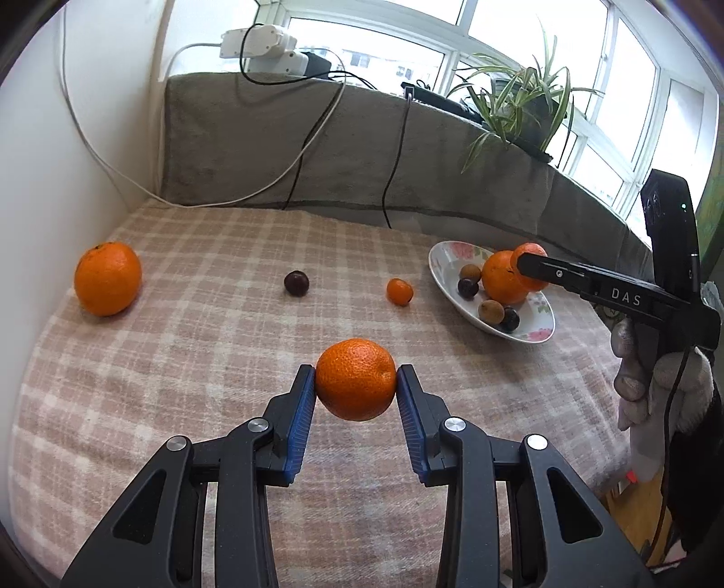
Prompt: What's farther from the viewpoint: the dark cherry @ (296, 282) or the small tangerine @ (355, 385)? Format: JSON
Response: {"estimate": "dark cherry"}

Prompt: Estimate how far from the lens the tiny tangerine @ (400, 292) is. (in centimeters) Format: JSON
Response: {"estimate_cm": 27.4}

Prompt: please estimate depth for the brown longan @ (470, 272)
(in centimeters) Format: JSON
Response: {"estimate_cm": 32.7}

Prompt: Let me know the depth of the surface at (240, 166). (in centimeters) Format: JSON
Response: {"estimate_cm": 34.1}

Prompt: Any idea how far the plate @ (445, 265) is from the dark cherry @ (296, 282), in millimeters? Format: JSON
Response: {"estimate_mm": 183}

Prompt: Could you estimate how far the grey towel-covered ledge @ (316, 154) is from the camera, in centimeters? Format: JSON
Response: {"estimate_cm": 34.5}

